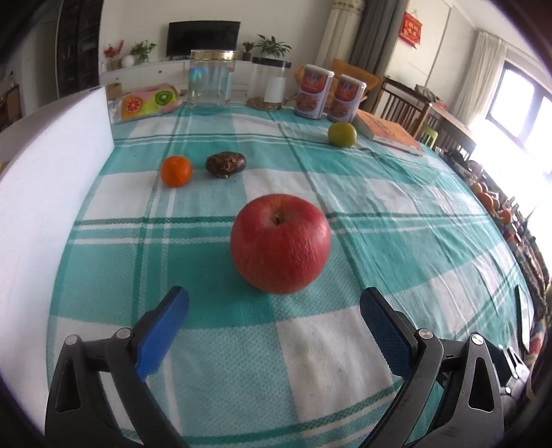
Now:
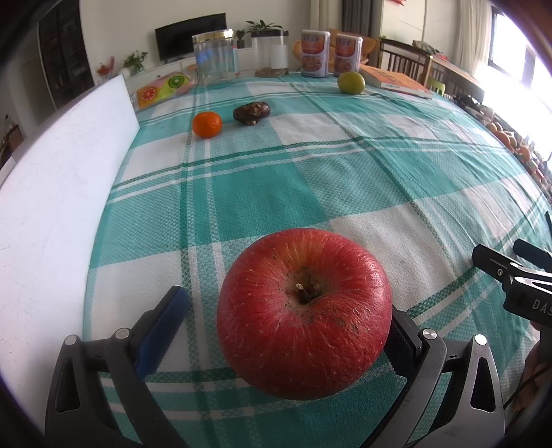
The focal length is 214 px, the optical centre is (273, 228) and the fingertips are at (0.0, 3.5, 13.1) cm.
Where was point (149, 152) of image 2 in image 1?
[115, 187]
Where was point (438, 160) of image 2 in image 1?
[412, 242]
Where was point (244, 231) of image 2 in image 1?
[191, 322]
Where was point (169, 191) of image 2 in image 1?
[126, 252]
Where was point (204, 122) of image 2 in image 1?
[172, 171]
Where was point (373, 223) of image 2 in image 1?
[321, 328]
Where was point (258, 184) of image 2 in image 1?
[213, 265]
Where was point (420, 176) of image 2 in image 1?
[387, 267]
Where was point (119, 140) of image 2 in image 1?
[91, 161]
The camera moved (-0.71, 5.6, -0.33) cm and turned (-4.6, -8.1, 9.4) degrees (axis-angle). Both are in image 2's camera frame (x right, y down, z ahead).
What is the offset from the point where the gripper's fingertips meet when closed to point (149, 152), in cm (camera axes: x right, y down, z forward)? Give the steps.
In image 1: (115, 187)
Lens distortion: too large to triangulate
Depth ≈ 20.8 cm
Right of the camera ≈ -14.5 cm
Down from the camera ≈ -8.9 cm
Offset = (right, down, depth) − fingertips = (-14.5, -8.9, 20.8) − (0.0, 3.5, 13.1) = (-14.5, -12.4, 7.7) cm
Between the fingers? no
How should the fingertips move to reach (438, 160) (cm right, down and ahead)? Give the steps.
In image 1: (412, 242)
Lens distortion: too large to triangulate
Depth ≈ 19.7 cm
Right of the camera ≈ 20.6 cm
Down from the camera ≈ -8.5 cm
Offset = (right, down, depth) − fingertips = (20.6, -8.5, 19.7) − (0.0, 3.5, 13.1) = (20.6, -12.0, 6.6) cm
Between the fingers? no
